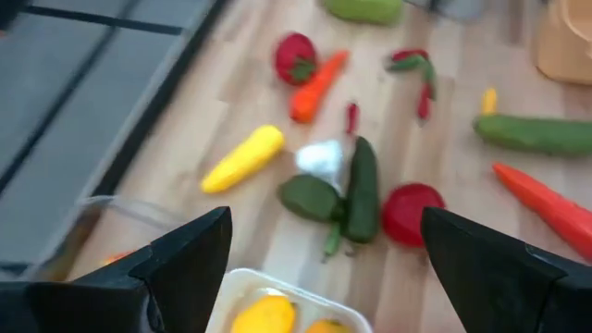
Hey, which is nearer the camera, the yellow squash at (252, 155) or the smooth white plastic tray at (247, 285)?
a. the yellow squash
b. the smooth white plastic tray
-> b.
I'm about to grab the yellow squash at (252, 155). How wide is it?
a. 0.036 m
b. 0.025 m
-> a.
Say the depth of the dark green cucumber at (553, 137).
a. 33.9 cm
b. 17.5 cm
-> a.
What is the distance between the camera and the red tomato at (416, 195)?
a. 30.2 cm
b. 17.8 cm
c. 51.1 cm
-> a.
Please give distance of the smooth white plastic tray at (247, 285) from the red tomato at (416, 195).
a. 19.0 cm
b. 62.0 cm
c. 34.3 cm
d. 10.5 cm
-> a.
